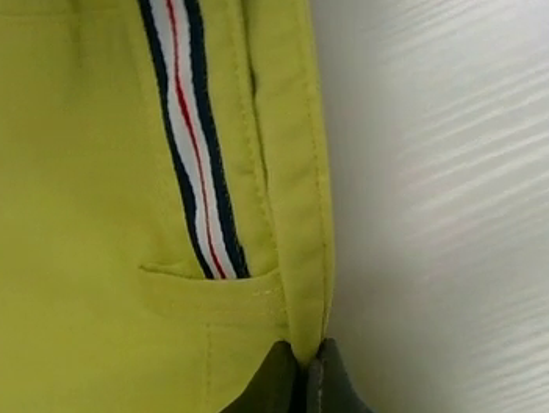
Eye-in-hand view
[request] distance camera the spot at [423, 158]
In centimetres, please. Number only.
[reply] 18.7
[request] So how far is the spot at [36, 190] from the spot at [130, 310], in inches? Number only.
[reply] 1.9
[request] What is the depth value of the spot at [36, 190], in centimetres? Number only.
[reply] 20.3
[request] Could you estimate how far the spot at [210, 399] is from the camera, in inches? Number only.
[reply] 7.8
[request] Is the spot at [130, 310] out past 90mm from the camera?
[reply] yes
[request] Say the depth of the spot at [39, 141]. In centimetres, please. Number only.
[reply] 20.0
